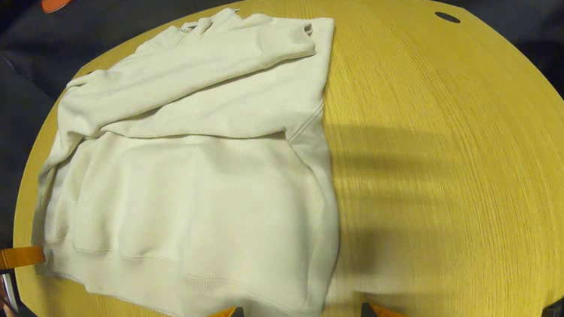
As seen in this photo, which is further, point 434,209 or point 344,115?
point 344,115

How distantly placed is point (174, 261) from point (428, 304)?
20.4 cm

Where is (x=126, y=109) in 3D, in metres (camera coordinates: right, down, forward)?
(-0.194, -0.079, 0.254)

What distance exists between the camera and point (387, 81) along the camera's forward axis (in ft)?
0.773

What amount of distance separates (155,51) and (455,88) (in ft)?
1.565

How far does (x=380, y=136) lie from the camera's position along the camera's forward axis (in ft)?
0.658

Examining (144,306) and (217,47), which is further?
(217,47)

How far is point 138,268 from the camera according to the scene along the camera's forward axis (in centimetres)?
16.6

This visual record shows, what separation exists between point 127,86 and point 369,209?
0.367m

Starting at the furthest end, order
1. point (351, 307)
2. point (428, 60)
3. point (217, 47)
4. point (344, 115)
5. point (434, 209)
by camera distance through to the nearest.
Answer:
point (217, 47) → point (428, 60) → point (344, 115) → point (434, 209) → point (351, 307)

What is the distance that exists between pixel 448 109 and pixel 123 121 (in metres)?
0.375

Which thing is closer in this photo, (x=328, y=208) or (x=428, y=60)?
(x=328, y=208)

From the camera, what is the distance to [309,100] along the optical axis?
0.697 feet

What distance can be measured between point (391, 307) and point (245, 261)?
11.4cm

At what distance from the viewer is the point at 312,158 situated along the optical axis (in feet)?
0.606

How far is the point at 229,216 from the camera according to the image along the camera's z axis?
167 mm

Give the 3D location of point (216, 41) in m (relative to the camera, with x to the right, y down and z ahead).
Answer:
(-0.103, -0.210, 0.325)

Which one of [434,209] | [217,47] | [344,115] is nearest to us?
[434,209]

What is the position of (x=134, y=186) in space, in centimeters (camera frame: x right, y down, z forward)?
(-14.0, 2.3, 19.6)

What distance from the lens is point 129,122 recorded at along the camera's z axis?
25.7cm

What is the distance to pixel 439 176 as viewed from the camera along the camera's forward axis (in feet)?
0.563

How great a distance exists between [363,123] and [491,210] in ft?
0.483

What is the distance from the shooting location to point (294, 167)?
184mm
